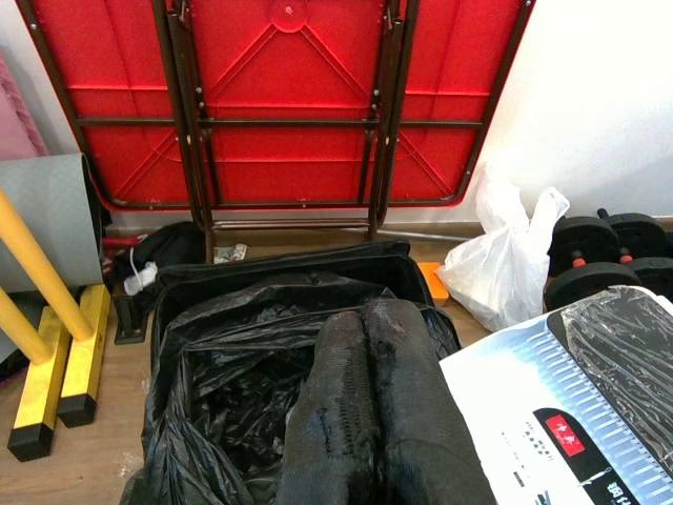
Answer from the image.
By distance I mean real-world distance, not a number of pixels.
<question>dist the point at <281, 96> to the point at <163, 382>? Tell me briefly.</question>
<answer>Straight line: 56.9 cm.</answer>
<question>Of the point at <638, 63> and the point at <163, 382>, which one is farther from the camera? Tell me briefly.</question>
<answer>The point at <638, 63> is further.</answer>
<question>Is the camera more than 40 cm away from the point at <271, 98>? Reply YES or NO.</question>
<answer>YES</answer>
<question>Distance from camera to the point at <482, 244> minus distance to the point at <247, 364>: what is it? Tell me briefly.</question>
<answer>34.8 cm farther.</answer>
